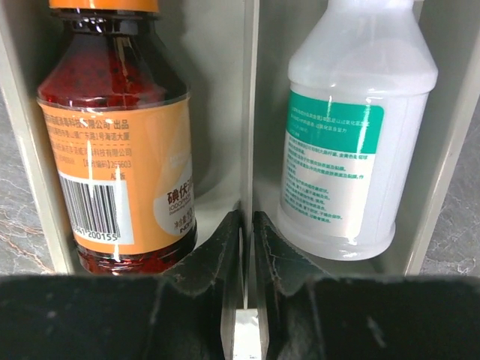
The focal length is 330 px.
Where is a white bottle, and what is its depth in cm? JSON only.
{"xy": [362, 69], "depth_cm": 9.2}
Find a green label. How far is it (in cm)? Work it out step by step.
Position in the image: (338, 127)
Edge pixels: (288, 117), (379, 132)
Apparent span = √((379 − 288)² + (132 − 117)²) = 92 px
Physical span ≈ 3.0 cm
Distance = focal length × physical span / apparent span = 330 × 3.0 / 92 = 10.8 cm
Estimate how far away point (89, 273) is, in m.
0.123
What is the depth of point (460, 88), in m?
0.113
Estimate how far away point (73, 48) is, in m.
0.088
